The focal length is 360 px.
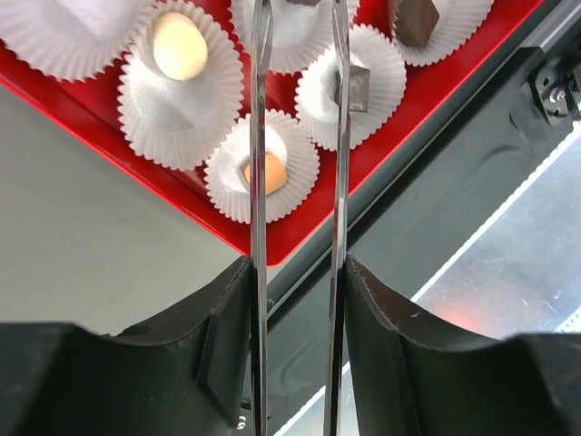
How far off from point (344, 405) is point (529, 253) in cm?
30.0

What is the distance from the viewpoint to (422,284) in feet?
1.262

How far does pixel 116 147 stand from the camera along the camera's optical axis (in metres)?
0.179

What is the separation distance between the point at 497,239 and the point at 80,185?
0.410 metres

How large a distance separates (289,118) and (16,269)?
0.647ft

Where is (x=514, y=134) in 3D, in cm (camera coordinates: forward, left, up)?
(33.6, -21.0, 8.0)

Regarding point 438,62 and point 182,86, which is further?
point 438,62

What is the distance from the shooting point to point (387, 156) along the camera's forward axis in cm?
21.4

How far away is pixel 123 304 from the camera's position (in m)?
0.265

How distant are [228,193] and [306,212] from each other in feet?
0.174

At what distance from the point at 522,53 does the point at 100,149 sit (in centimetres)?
34.7

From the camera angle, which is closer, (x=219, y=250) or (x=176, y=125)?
(x=176, y=125)

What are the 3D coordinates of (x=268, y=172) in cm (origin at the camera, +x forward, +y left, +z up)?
(24.3, 1.8, 3.2)

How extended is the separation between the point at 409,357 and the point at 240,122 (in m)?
0.177

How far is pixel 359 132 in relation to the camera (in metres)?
0.240

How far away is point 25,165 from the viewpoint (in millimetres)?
199

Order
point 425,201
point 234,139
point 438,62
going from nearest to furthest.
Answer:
point 234,139, point 438,62, point 425,201

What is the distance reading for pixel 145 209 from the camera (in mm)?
239

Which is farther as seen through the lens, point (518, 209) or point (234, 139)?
point (518, 209)

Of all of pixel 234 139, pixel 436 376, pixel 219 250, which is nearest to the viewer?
pixel 436 376

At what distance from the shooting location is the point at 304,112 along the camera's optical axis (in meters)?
0.221

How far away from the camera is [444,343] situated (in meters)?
0.062

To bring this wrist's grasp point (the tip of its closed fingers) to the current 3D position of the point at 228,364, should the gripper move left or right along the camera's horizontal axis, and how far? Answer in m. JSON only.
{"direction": "left", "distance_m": 0.019}

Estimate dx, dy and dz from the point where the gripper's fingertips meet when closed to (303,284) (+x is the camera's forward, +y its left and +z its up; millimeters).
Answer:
(187, -7, -43)

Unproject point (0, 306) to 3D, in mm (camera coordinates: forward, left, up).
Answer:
(230, 193, -58)

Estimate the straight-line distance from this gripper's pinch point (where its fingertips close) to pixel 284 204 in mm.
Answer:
101

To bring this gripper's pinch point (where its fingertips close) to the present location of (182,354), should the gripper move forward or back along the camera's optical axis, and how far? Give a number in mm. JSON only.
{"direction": "back", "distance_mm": 88}
